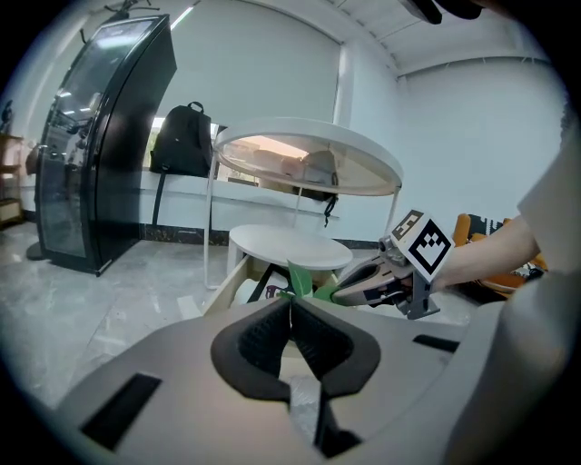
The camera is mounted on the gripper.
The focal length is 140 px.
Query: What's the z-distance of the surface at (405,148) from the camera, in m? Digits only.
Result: 1.376
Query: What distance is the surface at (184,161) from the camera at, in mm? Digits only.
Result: 583
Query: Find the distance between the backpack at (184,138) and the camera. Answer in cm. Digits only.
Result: 56.8
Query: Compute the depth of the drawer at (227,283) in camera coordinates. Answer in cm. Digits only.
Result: 23.1
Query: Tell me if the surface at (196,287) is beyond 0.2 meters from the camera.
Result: yes
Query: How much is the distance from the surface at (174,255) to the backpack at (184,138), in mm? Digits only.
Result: 637
